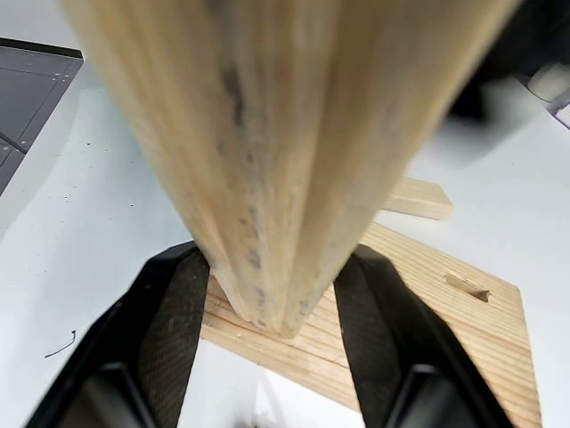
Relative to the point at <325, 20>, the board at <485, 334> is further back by 4 inches.
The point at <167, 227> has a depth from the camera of 8 inches.
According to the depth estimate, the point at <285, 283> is 3 inches from the camera.
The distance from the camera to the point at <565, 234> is 12 inches.
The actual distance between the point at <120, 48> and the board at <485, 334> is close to 8 inches.
